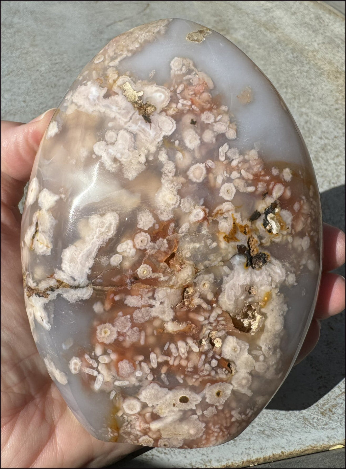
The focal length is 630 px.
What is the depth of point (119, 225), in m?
0.22
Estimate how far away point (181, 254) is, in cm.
22.3
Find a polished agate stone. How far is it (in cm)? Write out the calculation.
Position in the image: (172, 239)
Opposite edges: (165, 446), (175, 19)
Size in the image = sqrt((175 - 165)**2 + (446 - 19)**2) = 427 px
Actual size ~ 15.3 cm
Distance = focal length * actual size / size in the image = 630 * 15.3 / 427 = 22.6 cm
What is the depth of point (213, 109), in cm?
22.4
